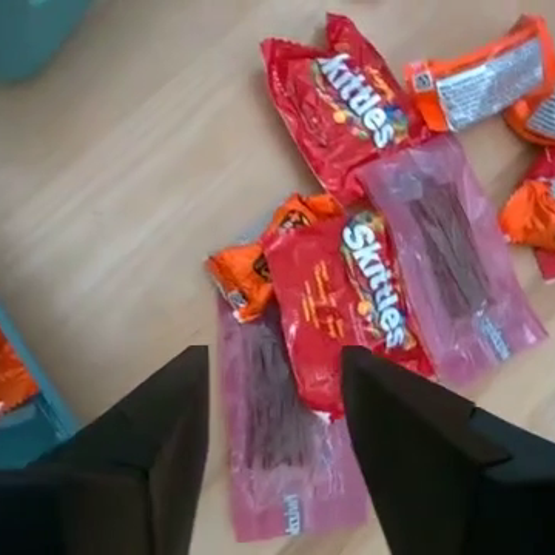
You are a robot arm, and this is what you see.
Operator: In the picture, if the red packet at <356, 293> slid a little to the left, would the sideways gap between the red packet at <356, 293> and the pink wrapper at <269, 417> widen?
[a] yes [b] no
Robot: b
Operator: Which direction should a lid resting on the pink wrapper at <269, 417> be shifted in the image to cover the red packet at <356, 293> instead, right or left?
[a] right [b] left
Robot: a
